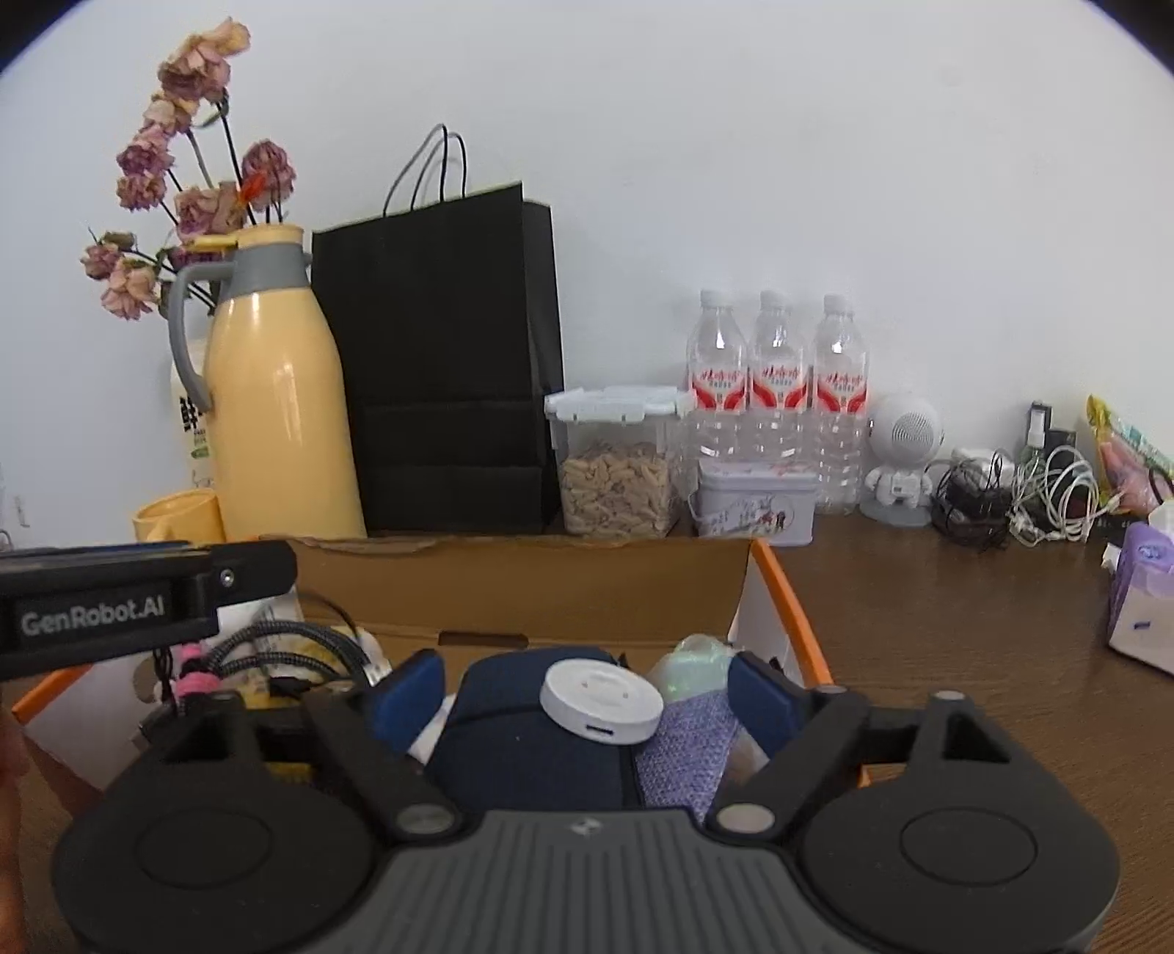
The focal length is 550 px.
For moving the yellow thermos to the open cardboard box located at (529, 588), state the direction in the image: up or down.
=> Down
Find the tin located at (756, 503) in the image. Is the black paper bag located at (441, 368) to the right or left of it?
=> Left
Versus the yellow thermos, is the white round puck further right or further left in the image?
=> Right
